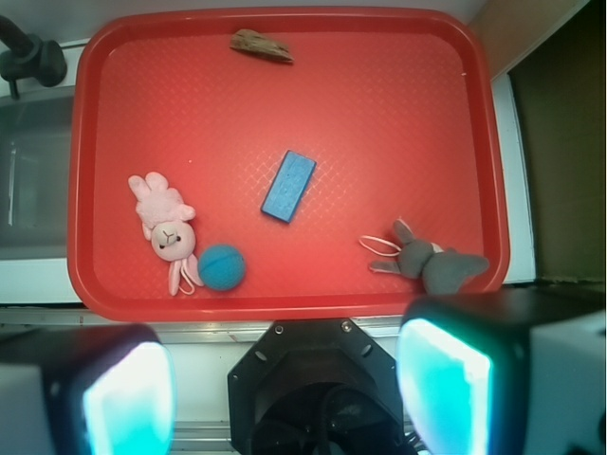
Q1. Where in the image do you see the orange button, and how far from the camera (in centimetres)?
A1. orange button not found

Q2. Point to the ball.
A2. (223, 267)

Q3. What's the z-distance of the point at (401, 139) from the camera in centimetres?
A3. around 29.9 cm

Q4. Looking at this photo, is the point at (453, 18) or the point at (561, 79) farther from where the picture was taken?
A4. the point at (453, 18)

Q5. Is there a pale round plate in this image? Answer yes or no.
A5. no

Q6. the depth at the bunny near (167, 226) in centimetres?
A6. around 25.8 cm

